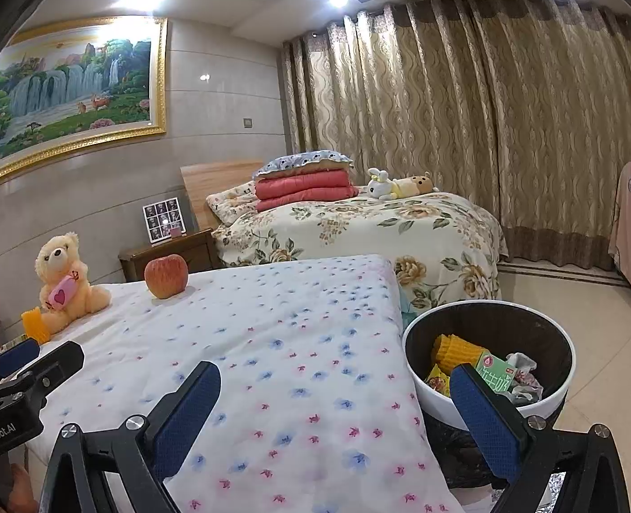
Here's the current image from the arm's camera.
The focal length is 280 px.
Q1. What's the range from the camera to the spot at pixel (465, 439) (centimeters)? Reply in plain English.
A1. The distance between the lens and the spot at pixel (465, 439) is 16.5 centimeters.

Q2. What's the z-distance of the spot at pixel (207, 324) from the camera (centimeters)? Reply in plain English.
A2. The spot at pixel (207, 324) appears at a camera distance of 34.9 centimeters.

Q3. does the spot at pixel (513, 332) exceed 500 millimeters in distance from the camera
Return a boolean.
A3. False

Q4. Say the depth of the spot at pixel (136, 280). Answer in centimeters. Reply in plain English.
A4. The distance between the lens and the spot at pixel (136, 280) is 124.3 centimeters.

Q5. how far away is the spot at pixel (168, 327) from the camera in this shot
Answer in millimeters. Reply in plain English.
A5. The camera sees the spot at pixel (168, 327) at a depth of 356 millimeters.

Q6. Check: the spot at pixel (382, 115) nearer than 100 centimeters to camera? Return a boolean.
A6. False

